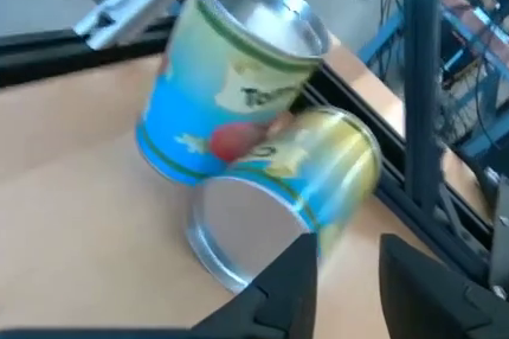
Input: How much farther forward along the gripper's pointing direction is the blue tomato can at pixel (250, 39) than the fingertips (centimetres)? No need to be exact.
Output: 7
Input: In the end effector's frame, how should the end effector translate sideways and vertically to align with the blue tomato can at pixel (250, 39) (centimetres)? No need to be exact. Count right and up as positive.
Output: [-3, 6]
